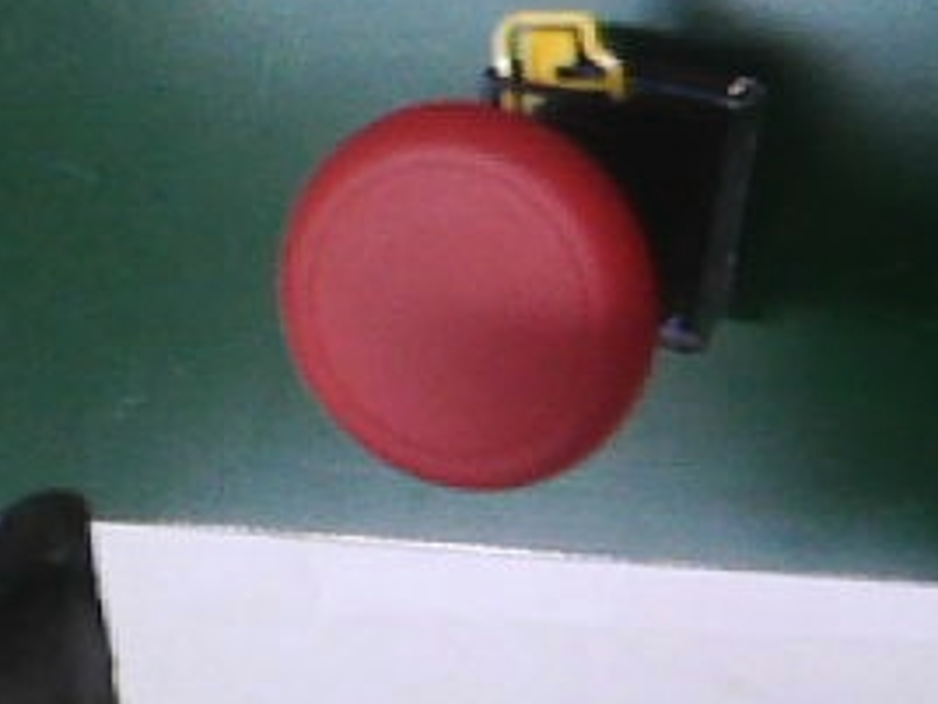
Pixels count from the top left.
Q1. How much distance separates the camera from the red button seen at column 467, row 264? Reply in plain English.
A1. Looking through the camera, the red button seen at column 467, row 264 is about 6.6 in away.

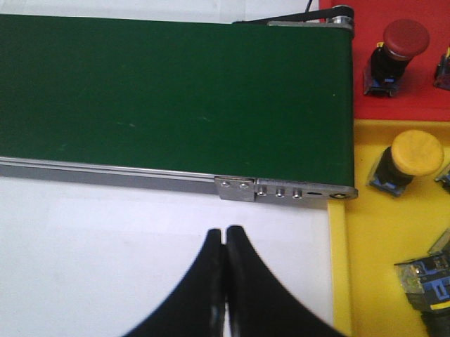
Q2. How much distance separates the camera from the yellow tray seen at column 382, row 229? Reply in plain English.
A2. Looking through the camera, the yellow tray seen at column 382, row 229 is about 12.7 in away.

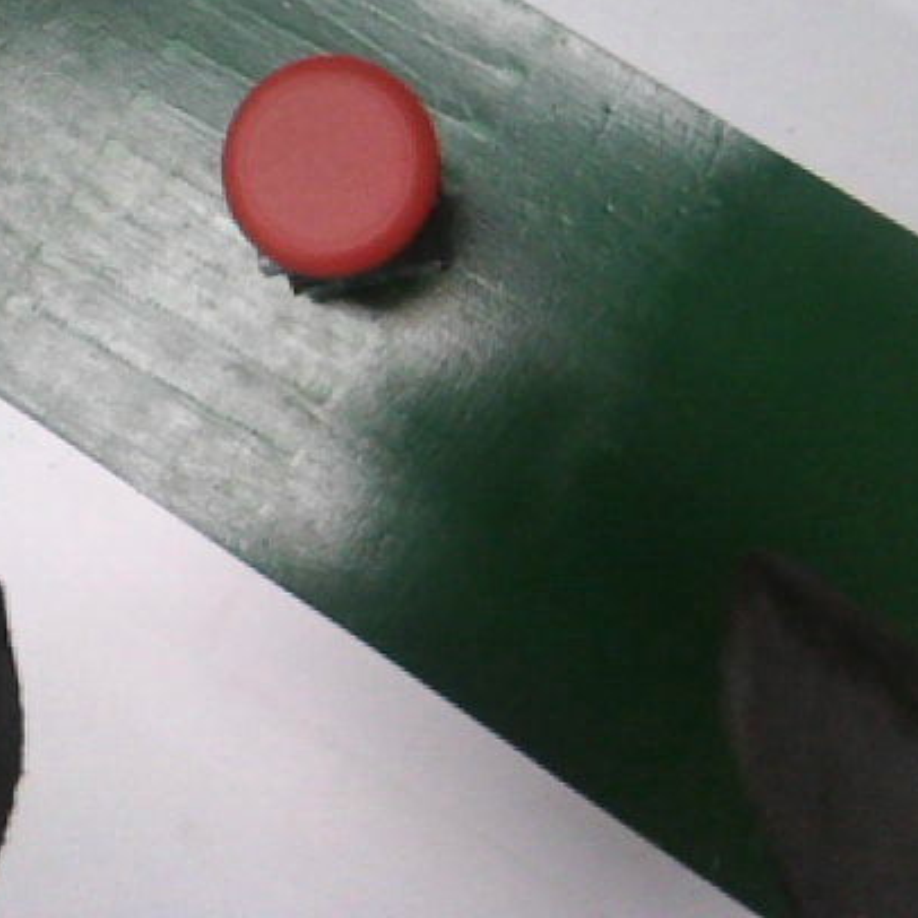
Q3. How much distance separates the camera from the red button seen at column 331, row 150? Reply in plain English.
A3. Looking through the camera, the red button seen at column 331, row 150 is about 7.3 in away.

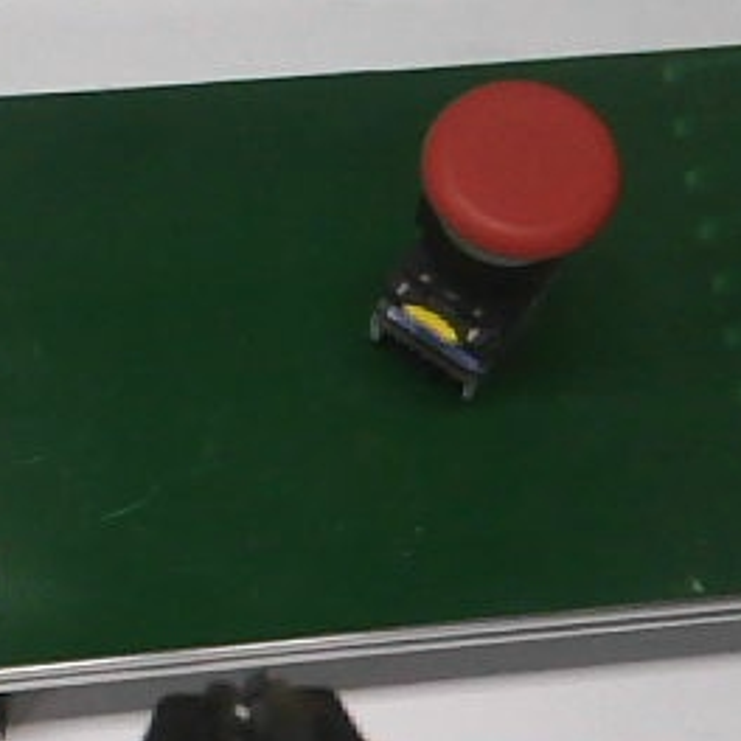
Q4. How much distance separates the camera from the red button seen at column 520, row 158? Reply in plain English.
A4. Looking through the camera, the red button seen at column 520, row 158 is about 10.1 in away.

